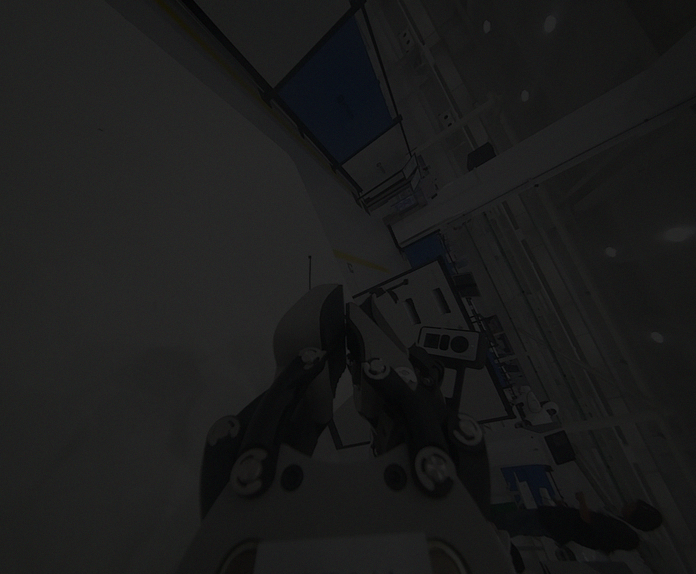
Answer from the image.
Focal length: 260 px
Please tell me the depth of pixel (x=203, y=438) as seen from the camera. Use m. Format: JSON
{"value_m": 0.2}
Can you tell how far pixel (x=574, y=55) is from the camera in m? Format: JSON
{"value_m": 2.3}
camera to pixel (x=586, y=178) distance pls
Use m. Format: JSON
{"value_m": 2.9}
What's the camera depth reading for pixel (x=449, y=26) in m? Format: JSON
{"value_m": 3.6}
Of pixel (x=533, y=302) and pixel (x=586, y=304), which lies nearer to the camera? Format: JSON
{"value": "pixel (x=586, y=304)"}
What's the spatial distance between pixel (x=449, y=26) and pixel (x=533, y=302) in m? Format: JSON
{"value_m": 4.5}
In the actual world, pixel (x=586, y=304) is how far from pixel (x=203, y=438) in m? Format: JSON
{"value_m": 4.8}
